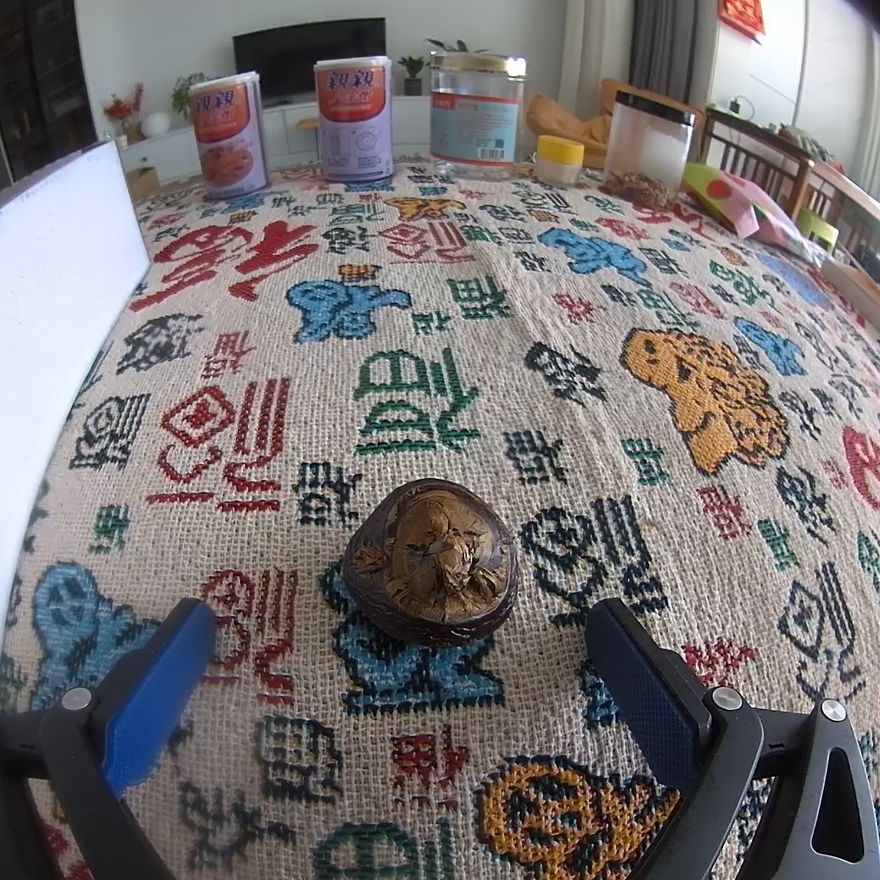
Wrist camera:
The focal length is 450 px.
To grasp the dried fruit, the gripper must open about 4.1 cm.
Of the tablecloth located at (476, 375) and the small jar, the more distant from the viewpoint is the small jar.
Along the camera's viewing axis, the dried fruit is 9.4 cm out.
